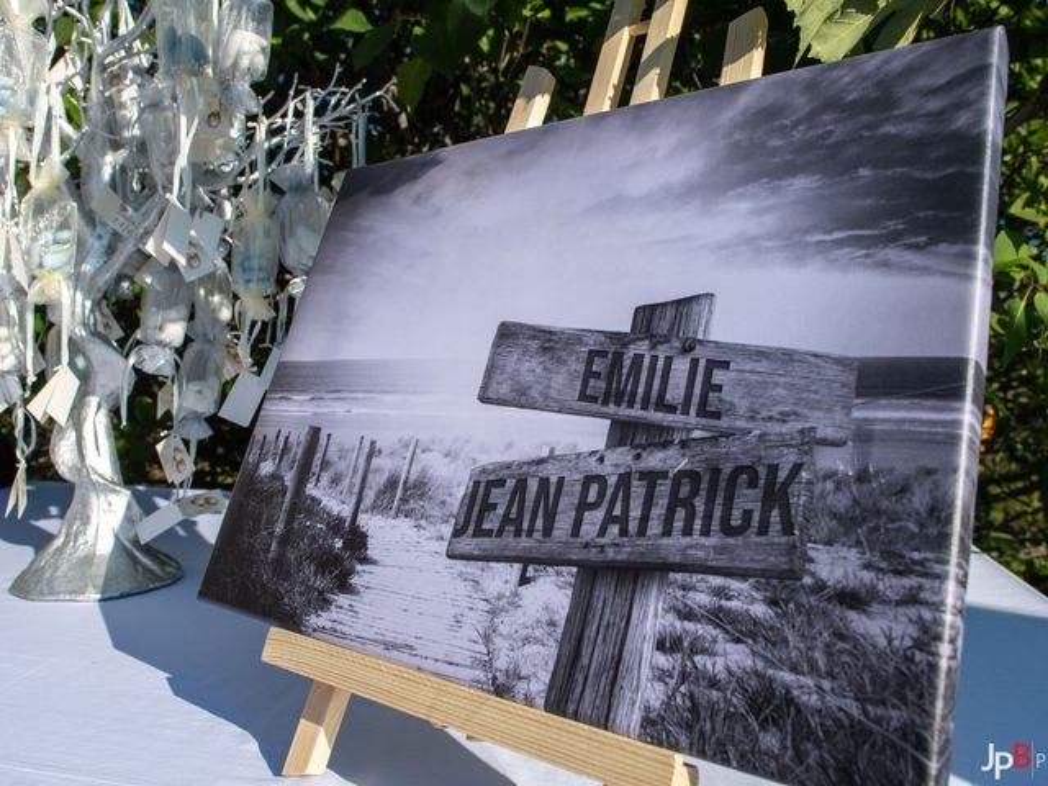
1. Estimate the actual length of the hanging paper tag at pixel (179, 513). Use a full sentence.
In real life, the hanging paper tag at pixel (179, 513) is about 0.055 meters long.
